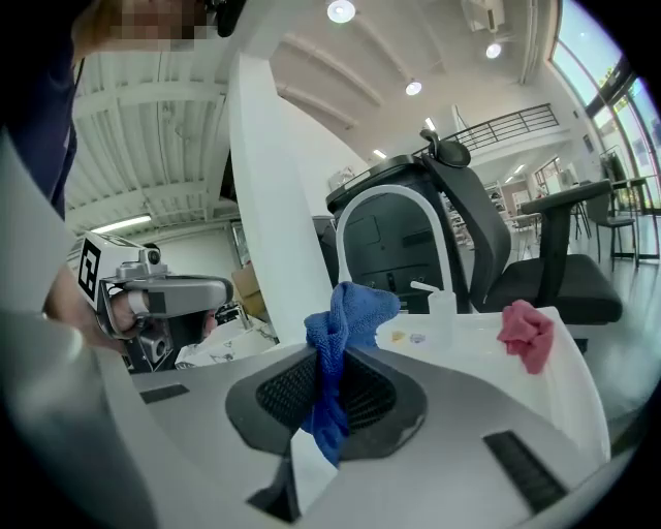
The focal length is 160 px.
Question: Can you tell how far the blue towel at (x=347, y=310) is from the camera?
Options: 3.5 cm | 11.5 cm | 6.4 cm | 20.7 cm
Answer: 11.5 cm

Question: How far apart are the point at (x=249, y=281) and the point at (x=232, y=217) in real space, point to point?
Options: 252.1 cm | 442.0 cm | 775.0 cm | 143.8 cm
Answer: 252.1 cm

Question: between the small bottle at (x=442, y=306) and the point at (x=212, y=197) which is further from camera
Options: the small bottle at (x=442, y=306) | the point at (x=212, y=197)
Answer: the point at (x=212, y=197)

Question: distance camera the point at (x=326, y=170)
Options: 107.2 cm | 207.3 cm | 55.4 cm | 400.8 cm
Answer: 207.3 cm

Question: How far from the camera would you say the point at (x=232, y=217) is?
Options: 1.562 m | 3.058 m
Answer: 3.058 m

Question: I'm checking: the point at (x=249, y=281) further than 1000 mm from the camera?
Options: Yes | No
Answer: Yes

